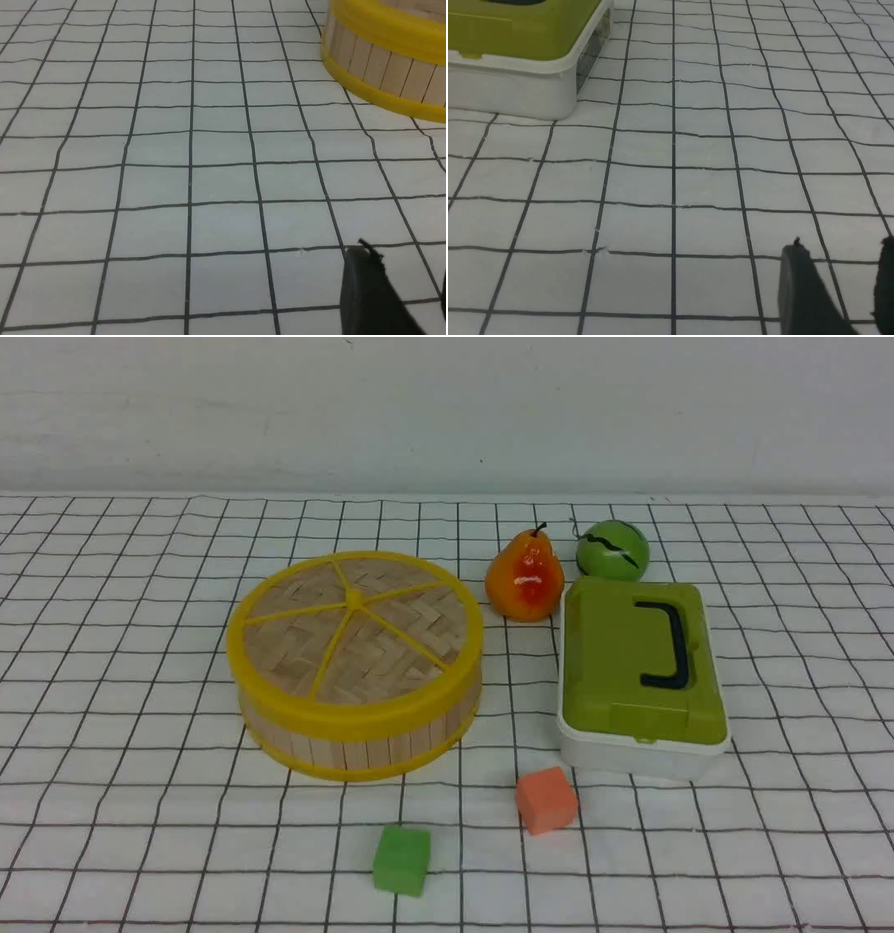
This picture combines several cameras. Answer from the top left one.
nearer item, the spot at pixel (170, 271) vs the steamer basket at (430, 79):
the spot at pixel (170, 271)
the spot at pixel (211, 120) z distance from camera:
14.5 in
Distance (the steamer basket at (430, 79), the spot at pixel (210, 62)):
8.3 in
camera depth of the spot at pixel (210, 62):
17.2 in
the spot at pixel (90, 175) z-depth:
12.6 in
distance from camera to the spot at pixel (204, 271):
10.2 in
the spot at pixel (211, 120) to the spot at pixel (70, 169) straight line:
4.8 in
3D distance between the spot at pixel (170, 271) and the spot at pixel (90, 155):
5.0 in
